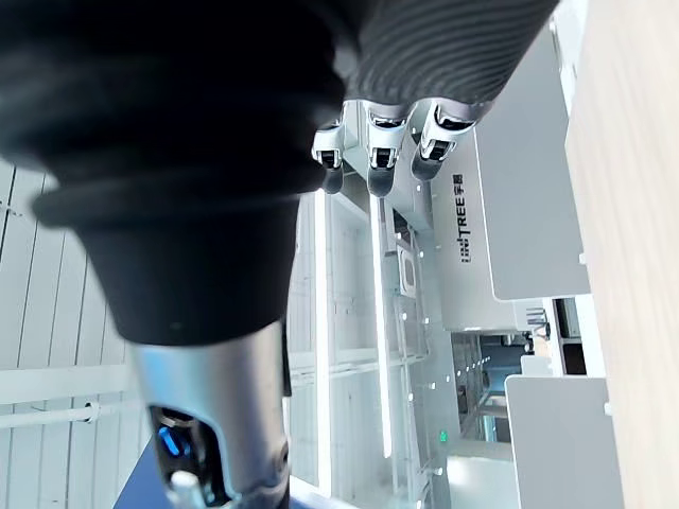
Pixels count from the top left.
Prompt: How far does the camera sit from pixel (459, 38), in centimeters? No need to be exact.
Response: The camera is 8 centimeters from pixel (459, 38).

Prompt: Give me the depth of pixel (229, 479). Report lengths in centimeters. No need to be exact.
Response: Around 8 centimeters.

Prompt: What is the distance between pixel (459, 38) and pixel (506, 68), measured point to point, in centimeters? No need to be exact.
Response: 2 centimeters or so.

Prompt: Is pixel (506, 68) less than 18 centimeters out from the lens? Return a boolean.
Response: true

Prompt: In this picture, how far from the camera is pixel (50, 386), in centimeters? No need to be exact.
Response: About 178 centimeters.

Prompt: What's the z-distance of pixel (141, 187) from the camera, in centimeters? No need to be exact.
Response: Approximately 5 centimeters.

